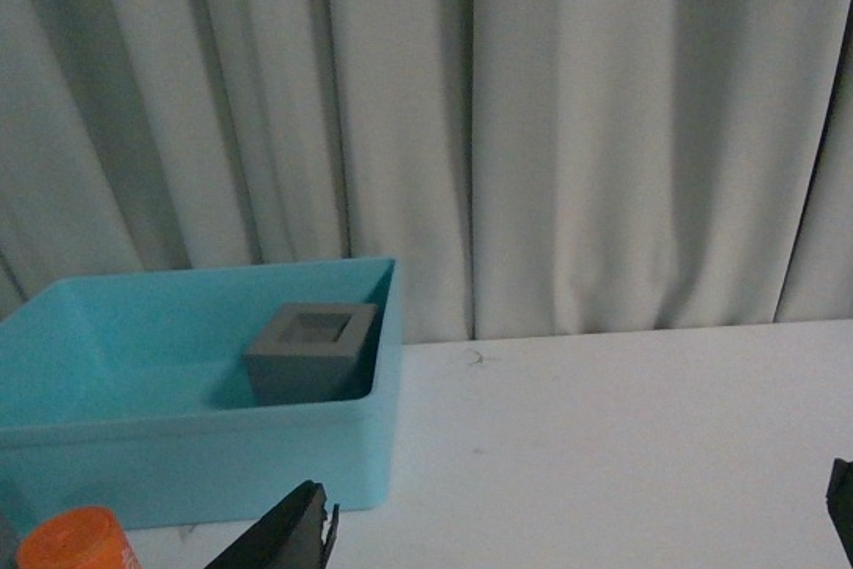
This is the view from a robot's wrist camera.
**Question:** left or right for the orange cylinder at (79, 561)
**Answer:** left

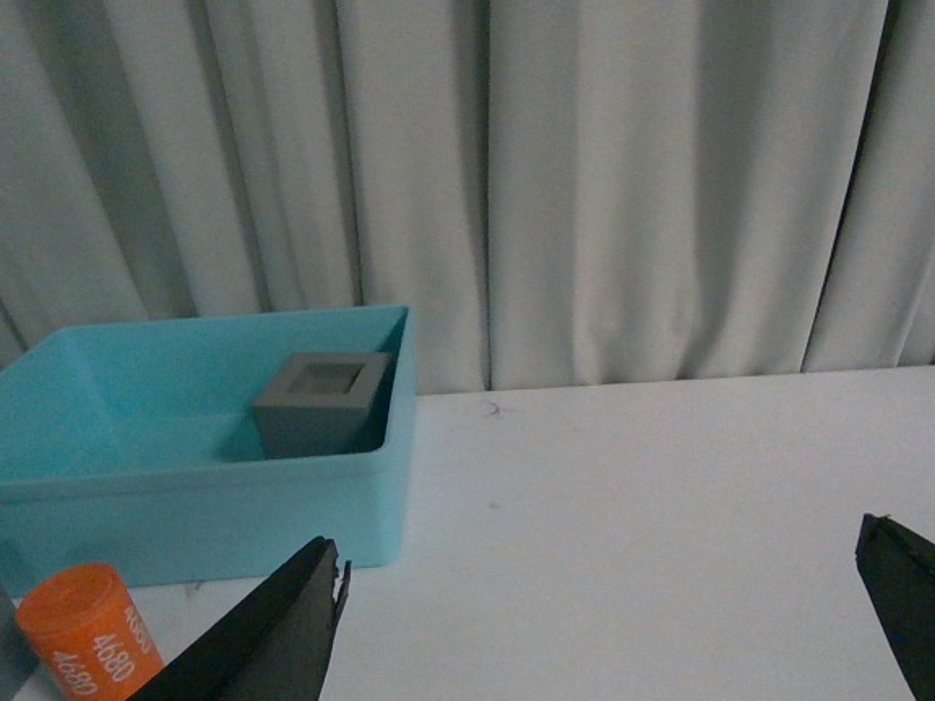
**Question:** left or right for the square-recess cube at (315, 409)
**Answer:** left

